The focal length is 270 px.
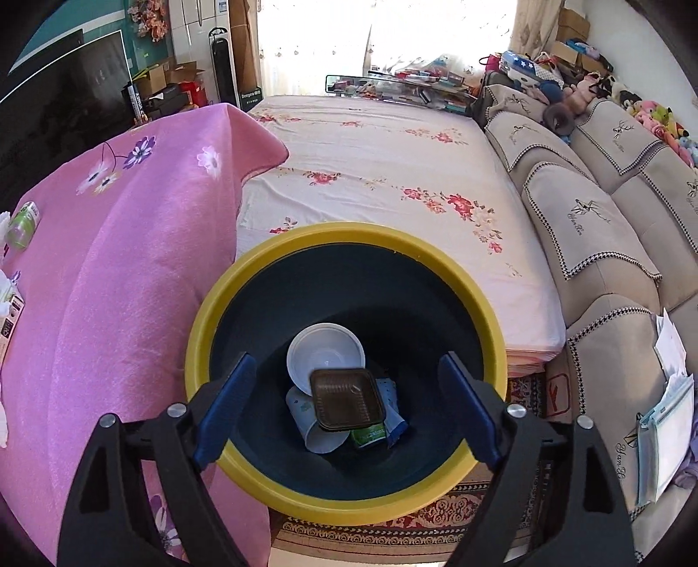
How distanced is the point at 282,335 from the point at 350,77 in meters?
2.415

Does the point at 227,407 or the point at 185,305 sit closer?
the point at 227,407

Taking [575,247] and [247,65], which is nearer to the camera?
[575,247]

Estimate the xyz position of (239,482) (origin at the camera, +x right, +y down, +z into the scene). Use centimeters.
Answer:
(-6.4, 11.8, 11.9)

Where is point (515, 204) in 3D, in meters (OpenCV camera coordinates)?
(0.809, -0.387, 1.052)

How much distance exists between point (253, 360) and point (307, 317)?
19.4 cm

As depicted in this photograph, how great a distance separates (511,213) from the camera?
101.2cm

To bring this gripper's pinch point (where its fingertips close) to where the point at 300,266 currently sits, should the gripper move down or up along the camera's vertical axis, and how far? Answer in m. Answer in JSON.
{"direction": "up", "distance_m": 0.054}

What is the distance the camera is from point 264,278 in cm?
22.5

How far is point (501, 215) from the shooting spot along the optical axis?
0.996 meters

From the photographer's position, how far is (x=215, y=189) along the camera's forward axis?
0.766 feet

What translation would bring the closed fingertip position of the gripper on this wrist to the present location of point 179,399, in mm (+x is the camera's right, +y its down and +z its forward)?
(-118, 43, 19)

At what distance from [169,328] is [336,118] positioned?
1.737 metres

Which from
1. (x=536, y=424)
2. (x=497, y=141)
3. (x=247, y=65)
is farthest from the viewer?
(x=247, y=65)

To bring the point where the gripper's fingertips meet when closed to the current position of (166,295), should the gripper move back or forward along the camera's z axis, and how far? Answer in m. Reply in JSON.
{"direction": "forward", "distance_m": 0.025}

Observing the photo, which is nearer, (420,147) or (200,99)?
(420,147)

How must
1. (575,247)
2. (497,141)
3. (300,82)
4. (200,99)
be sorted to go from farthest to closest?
(300,82)
(200,99)
(497,141)
(575,247)

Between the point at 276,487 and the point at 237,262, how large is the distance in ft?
0.559

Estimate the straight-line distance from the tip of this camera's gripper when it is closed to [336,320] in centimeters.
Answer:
19.5

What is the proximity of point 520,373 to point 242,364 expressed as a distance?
3.159 ft

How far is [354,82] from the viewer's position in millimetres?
1823

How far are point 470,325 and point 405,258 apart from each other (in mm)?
81

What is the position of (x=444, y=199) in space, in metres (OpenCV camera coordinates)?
(0.409, -0.357, 1.023)

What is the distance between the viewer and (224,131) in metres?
0.259

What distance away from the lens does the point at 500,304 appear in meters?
0.735

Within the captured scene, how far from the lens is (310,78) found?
6.441 ft

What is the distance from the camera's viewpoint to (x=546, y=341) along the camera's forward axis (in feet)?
2.156
